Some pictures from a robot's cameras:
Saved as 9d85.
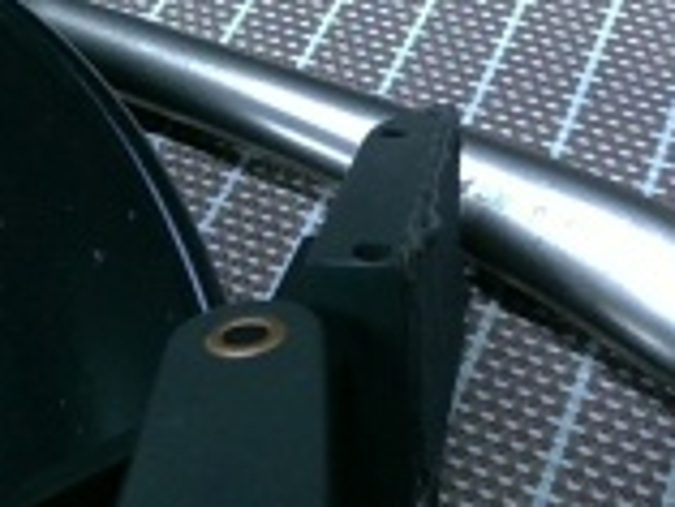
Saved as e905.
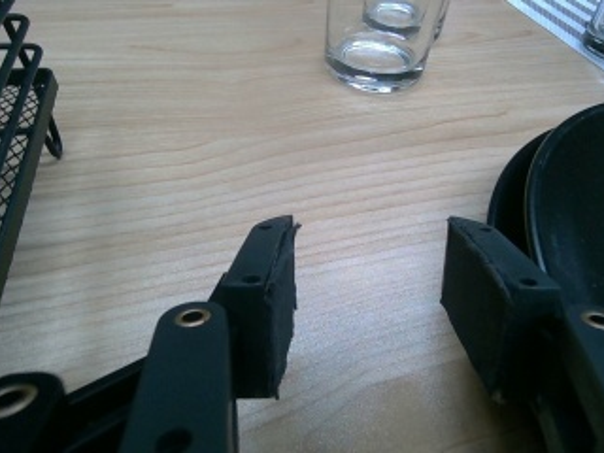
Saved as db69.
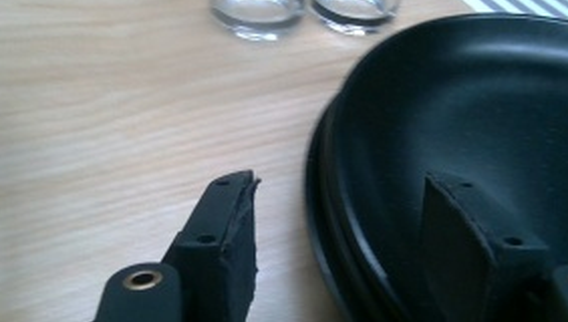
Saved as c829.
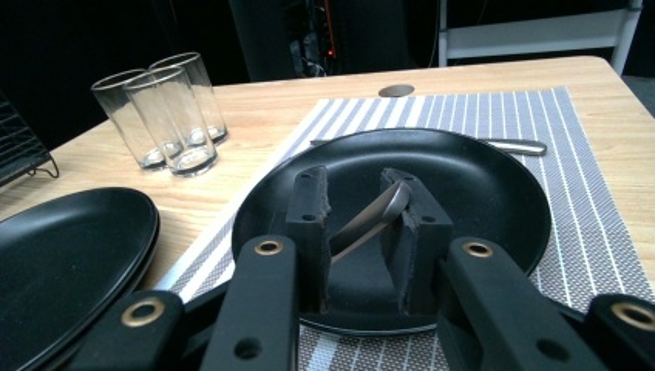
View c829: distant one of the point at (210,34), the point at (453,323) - the point at (210,34)
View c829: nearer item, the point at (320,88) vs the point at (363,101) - the point at (363,101)
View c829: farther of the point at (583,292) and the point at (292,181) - the point at (292,181)
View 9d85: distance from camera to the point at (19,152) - 11 centimetres
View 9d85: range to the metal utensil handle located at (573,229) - 9 centimetres
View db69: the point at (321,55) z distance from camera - 26 centimetres
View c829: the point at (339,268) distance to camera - 22 centimetres
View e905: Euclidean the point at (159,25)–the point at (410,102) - 16 centimetres
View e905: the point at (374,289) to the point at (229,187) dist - 7 centimetres
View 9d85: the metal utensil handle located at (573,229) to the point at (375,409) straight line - 3 centimetres
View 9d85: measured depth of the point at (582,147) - 12 centimetres
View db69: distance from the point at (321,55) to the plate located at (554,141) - 13 centimetres
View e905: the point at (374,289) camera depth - 14 centimetres
